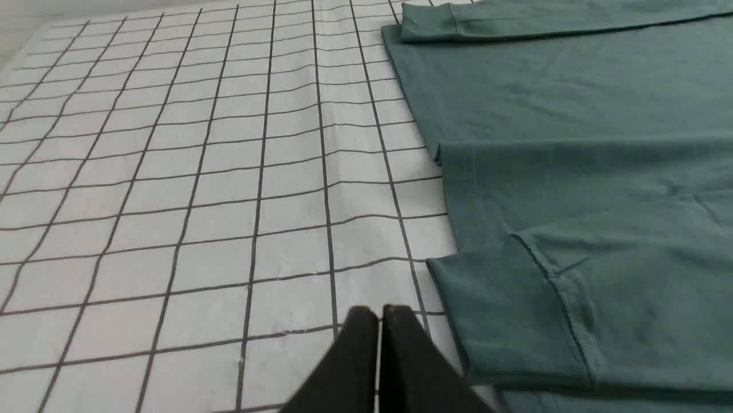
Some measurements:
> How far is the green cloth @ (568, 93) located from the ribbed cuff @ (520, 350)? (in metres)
approximately 0.266 metres
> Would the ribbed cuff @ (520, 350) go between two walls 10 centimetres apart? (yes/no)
yes
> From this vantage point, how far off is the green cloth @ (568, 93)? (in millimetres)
approximately 436 millimetres
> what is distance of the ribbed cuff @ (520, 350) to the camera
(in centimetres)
approximately 25.1 centimetres
